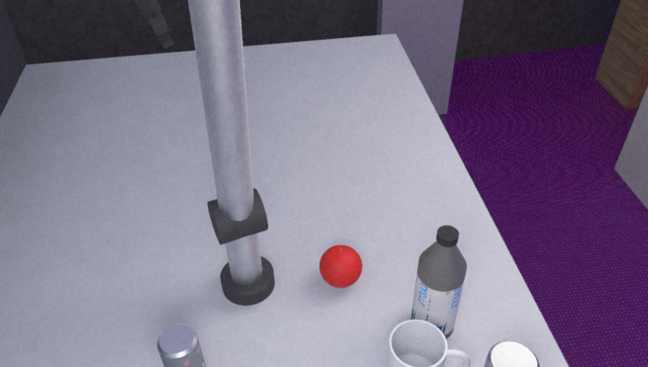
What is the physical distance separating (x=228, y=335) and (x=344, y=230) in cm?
30.0

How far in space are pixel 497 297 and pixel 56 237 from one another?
2.679 feet

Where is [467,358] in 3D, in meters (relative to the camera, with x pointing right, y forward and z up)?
(0.201, 0.809, -0.245)

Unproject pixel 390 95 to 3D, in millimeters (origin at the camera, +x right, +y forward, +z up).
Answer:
(168, 1451, 222)

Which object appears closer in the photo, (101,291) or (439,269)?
(439,269)

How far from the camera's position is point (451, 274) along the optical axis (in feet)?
2.655

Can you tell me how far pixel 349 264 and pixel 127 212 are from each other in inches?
18.93

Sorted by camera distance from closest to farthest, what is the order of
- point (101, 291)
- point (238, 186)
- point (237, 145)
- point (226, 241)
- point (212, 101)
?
point (212, 101)
point (237, 145)
point (238, 186)
point (226, 241)
point (101, 291)

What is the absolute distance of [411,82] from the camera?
4.907ft

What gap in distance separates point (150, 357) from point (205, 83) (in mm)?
469

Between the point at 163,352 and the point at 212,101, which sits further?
the point at 163,352

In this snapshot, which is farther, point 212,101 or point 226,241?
point 226,241

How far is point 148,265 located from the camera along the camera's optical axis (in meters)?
1.038

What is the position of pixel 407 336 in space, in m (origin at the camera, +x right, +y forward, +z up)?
(0.124, 0.855, -0.226)

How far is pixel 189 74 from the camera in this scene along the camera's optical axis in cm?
154.5

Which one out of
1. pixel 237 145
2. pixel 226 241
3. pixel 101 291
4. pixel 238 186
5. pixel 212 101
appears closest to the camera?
pixel 212 101

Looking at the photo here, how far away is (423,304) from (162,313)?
43.1 cm

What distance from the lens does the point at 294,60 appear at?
1.595 m

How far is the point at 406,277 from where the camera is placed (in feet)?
3.302

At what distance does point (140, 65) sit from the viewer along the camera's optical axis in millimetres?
1588

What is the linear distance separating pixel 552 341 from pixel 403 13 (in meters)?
1.921

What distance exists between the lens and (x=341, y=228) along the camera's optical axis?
43.28 inches

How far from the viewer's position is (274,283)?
995 mm
